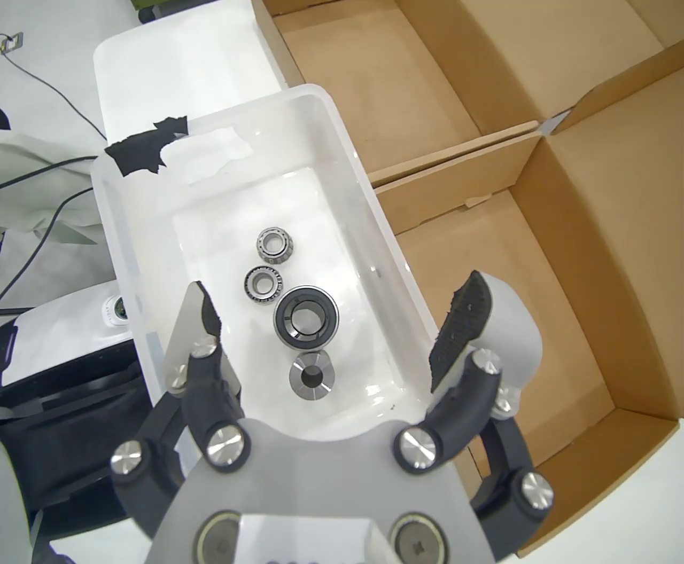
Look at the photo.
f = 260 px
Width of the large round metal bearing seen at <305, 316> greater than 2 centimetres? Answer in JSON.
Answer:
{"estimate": true}
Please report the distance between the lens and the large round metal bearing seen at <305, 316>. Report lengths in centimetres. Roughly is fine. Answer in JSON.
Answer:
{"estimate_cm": 21}
